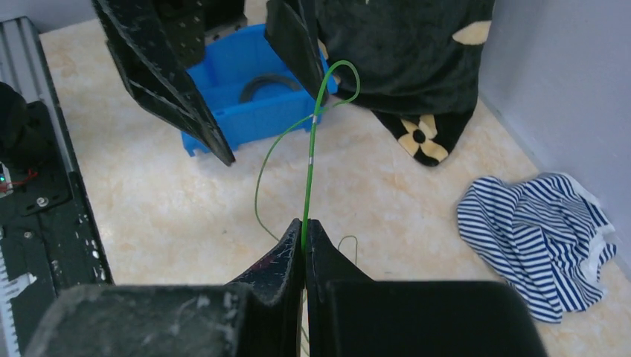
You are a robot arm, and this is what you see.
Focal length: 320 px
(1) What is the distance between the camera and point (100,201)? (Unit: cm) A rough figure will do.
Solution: approx. 50 centimeters
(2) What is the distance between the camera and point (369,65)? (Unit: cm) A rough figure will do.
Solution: approx. 51 centimeters
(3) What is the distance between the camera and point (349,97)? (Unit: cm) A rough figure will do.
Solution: approx. 58 centimeters
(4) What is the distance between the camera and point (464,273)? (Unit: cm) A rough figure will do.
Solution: approx. 50 centimeters
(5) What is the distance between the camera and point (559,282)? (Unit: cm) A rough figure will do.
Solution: approx. 46 centimeters
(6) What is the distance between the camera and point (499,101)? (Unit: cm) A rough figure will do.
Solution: approx. 63 centimeters
